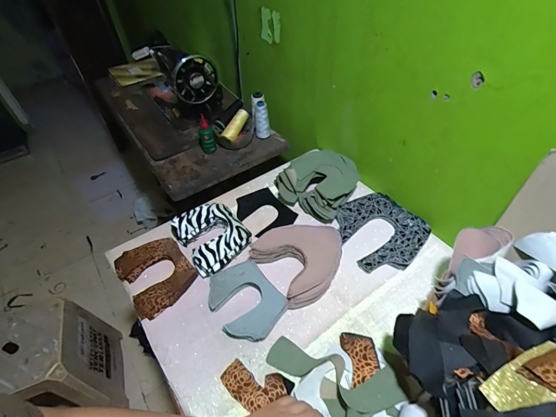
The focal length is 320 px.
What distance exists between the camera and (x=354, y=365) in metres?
0.524

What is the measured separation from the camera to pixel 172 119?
1017 millimetres

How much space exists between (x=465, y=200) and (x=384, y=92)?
265mm

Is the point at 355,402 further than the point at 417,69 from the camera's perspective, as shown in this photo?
No

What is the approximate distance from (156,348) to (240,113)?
0.662 metres

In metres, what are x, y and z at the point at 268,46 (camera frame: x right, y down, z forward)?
(-0.027, -0.471, 0.920)

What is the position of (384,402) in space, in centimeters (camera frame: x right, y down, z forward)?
(16.4, 29.8, 48.4)

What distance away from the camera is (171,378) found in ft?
1.744

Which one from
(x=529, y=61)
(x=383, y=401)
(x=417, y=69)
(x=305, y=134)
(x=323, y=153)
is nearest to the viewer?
(x=529, y=61)

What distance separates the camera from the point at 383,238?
68.8 centimetres

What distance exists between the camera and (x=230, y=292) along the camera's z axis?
61.2cm

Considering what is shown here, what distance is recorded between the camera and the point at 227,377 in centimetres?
52.7

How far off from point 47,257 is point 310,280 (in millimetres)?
1548

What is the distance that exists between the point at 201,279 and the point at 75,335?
63.1 cm

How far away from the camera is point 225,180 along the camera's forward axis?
890mm

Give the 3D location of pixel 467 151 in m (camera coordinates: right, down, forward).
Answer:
(0.331, -0.099, 0.550)

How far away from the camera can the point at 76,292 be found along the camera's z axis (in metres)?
1.444

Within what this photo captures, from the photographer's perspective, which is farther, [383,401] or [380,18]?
[380,18]

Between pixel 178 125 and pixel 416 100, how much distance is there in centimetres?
71.4

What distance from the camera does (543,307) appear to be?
1.373 ft

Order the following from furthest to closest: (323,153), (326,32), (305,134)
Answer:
(305,134)
(323,153)
(326,32)

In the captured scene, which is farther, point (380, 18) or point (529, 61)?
point (380, 18)

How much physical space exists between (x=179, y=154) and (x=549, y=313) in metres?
0.890
